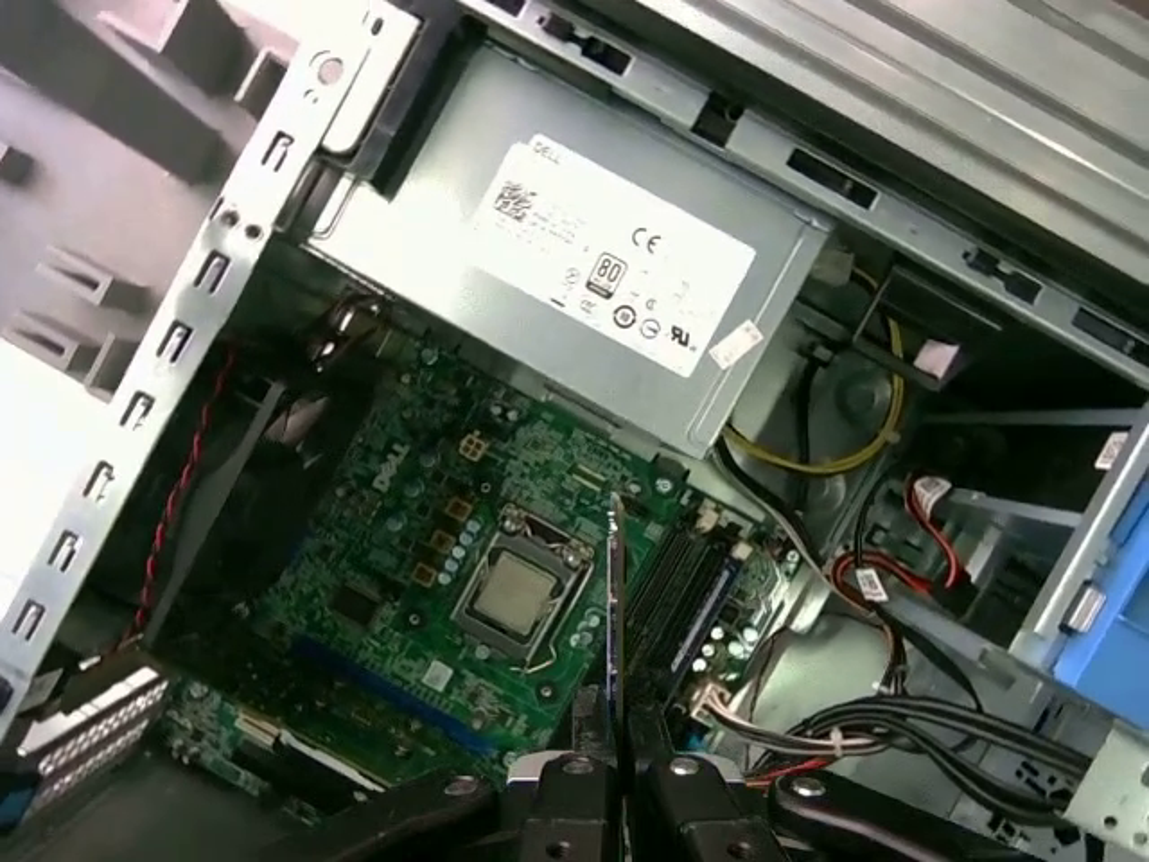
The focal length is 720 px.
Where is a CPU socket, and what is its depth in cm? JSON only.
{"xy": [532, 570], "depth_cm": 34.6}
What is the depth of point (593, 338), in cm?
20.9
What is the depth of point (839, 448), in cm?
35.9
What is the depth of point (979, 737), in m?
0.271
